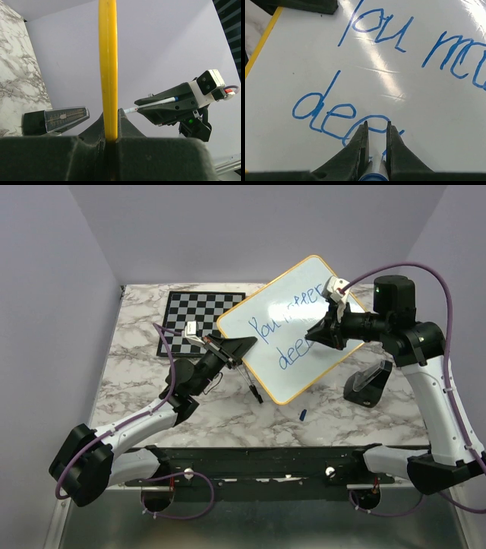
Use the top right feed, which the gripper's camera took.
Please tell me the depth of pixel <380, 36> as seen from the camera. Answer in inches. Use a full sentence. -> Along the camera's viewing axis, pixel <380, 36> is 8 inches out.
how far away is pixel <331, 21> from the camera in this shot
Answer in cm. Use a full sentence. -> Measured from the camera, pixel <331, 21> is 22 centimeters away.
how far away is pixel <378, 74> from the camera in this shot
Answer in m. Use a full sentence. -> Relative to the camera, pixel <378, 74> sits at a depth of 0.20 meters.
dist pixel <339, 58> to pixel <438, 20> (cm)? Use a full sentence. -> The distance from pixel <339, 58> to pixel <438, 20> is 9 centimeters.
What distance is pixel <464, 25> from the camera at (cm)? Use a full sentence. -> Looking through the camera, pixel <464, 25> is about 19 centimeters away.
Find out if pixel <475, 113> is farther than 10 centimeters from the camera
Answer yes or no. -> yes
